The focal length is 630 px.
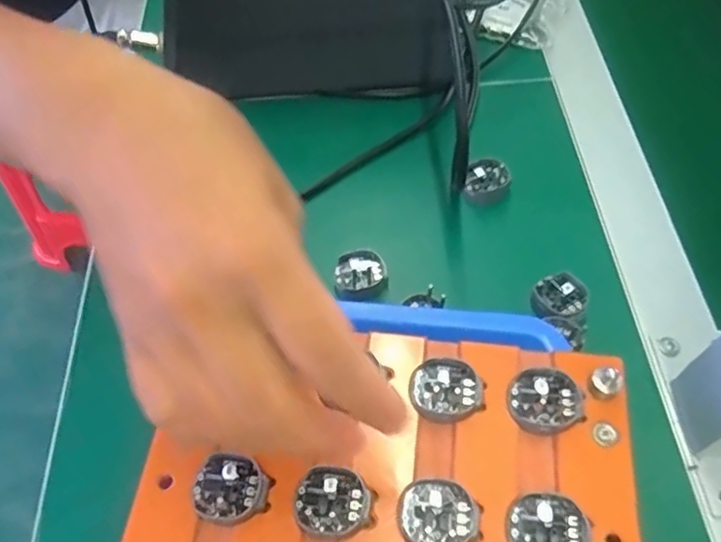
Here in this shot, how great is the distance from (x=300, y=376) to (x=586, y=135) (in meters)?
0.305

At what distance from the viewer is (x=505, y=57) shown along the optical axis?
1.443 ft

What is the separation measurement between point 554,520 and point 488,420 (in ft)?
0.145

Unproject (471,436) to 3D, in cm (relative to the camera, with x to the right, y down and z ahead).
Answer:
(4.5, 6.7, 25.3)

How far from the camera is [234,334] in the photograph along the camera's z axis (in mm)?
176

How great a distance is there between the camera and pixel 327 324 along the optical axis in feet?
0.584

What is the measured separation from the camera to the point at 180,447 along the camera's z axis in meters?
0.251

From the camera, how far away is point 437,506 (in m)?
0.235

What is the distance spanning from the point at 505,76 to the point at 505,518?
30.6 cm

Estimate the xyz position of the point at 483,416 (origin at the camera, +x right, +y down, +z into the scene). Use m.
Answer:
(0.050, 0.059, 0.257)

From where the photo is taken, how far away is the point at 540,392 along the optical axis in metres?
0.258

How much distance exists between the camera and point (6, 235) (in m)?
1.325

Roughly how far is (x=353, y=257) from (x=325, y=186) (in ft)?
0.211

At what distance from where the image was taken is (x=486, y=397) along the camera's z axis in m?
0.260

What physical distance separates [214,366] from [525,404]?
0.134m

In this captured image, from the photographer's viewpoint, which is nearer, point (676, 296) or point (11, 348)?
point (676, 296)

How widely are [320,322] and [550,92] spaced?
322mm

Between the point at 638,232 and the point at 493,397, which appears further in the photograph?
the point at 638,232

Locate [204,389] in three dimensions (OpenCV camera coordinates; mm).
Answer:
(-46, 35, 186)

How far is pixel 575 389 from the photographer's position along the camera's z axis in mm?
258

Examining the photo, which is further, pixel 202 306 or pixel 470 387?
pixel 470 387

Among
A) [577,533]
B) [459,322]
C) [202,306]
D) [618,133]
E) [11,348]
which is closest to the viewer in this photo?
[202,306]

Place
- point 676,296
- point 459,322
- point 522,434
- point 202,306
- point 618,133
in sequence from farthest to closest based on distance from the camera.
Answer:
point 618,133 > point 676,296 > point 459,322 > point 522,434 > point 202,306
